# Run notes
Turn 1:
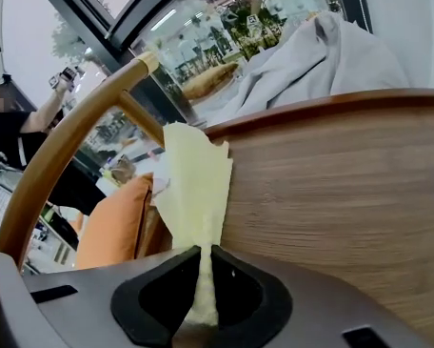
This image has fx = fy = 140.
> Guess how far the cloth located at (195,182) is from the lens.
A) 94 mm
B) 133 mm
B
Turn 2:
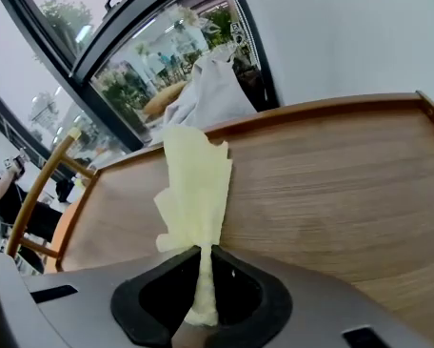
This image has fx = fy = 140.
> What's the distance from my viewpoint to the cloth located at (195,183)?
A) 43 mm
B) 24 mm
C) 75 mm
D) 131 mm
D
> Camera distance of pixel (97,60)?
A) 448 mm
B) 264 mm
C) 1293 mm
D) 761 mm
A
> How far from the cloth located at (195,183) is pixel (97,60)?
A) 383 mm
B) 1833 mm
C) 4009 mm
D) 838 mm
D
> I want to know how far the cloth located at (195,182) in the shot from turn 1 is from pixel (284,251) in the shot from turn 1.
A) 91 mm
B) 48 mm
A
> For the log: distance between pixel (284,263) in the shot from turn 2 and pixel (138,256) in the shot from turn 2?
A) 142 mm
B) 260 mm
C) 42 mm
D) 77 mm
A
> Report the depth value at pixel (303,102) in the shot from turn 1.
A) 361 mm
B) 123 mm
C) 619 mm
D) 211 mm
B
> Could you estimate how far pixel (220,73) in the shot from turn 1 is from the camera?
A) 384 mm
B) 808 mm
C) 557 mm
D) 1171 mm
D
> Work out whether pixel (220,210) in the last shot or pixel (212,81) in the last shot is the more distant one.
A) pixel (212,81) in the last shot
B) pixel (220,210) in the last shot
A
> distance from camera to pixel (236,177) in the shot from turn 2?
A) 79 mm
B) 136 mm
B
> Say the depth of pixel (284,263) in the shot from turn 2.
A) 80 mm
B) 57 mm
A
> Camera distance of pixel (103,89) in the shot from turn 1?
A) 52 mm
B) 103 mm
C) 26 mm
B
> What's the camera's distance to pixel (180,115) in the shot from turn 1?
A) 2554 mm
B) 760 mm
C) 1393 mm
B
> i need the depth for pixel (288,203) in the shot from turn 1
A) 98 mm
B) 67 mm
A
